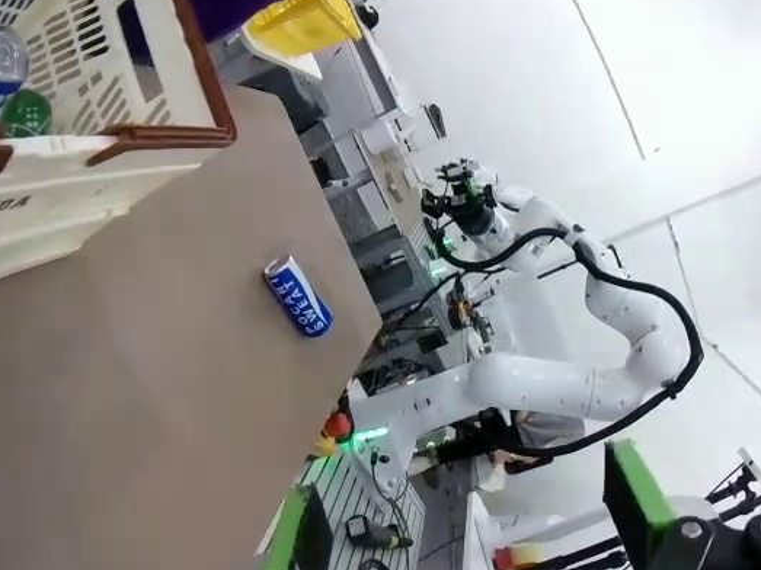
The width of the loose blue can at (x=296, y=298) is 0.056 m.
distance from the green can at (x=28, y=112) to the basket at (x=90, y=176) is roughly 0.184 m
